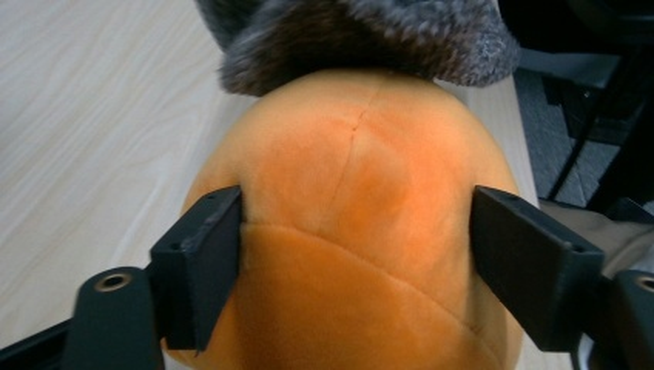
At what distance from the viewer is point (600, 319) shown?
63mm

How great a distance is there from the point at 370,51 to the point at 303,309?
0.079 m

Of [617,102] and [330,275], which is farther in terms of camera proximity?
[617,102]

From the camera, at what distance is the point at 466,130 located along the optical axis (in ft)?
0.325

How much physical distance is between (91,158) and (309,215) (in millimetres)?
199

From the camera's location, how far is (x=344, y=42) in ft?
0.361

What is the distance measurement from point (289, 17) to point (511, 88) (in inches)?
8.93

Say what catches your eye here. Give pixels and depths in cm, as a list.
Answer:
- grey fuzzy knit cloth (370, 39): 10.8 cm
- orange plush ball (363, 154): 8.2 cm

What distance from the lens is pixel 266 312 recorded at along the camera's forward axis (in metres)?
0.083

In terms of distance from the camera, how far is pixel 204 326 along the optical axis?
0.067 metres

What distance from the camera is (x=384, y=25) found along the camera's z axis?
10.3 centimetres

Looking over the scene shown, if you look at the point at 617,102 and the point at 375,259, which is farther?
the point at 617,102

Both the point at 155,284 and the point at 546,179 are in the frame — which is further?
the point at 546,179

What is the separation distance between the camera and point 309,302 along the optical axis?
8.0 centimetres

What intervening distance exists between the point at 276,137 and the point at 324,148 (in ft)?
0.045

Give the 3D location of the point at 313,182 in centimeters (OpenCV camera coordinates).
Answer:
(-0.3, -0.1, 8.3)

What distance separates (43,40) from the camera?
28.9 cm

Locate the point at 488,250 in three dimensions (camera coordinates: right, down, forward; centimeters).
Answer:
(4.1, 1.7, 8.4)
